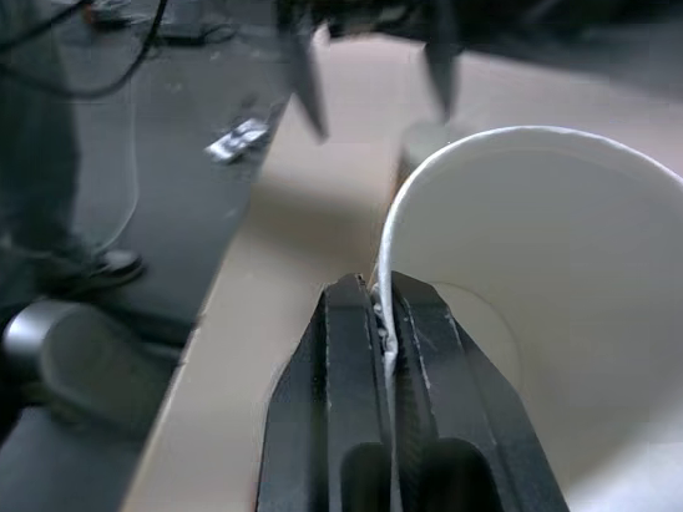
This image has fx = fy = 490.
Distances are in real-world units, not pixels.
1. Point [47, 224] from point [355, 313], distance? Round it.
100 centimetres.
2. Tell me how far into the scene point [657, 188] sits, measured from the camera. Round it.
10 centimetres.
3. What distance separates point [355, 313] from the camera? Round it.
7 centimetres.
